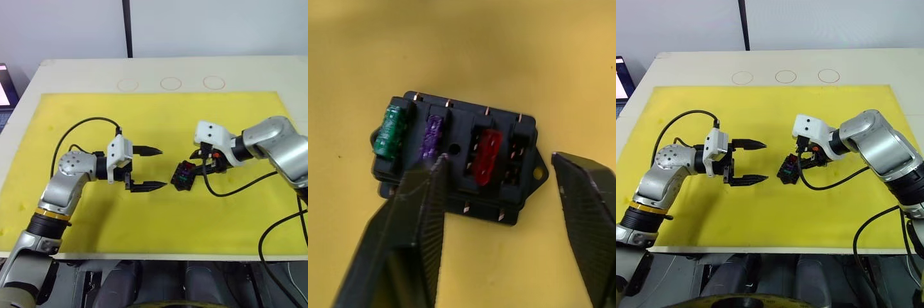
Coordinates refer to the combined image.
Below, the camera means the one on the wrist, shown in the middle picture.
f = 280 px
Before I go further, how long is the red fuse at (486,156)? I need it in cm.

2.2 centimetres or so.

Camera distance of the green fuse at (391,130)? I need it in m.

Roughly 0.110 metres from the viewpoint.

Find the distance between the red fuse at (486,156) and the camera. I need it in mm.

It's about 111 millimetres away.

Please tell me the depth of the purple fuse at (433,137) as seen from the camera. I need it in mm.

Estimated at 110 millimetres.

